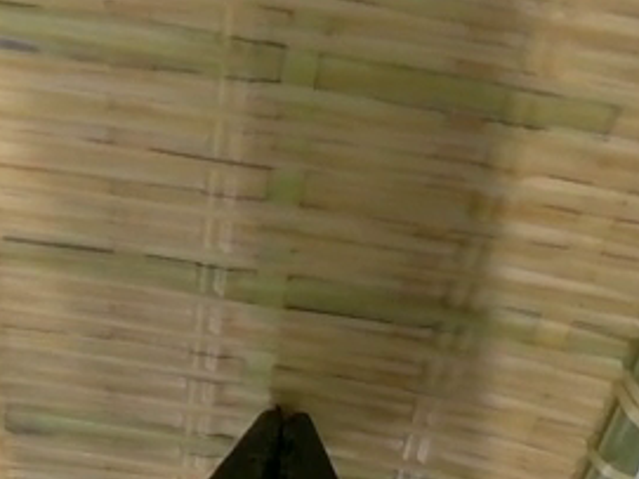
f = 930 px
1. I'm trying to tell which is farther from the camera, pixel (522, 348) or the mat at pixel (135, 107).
pixel (522, 348)
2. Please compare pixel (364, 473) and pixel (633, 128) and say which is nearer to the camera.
pixel (633, 128)
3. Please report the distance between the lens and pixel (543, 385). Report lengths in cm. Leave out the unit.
14.6
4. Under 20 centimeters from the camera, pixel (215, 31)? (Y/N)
Y
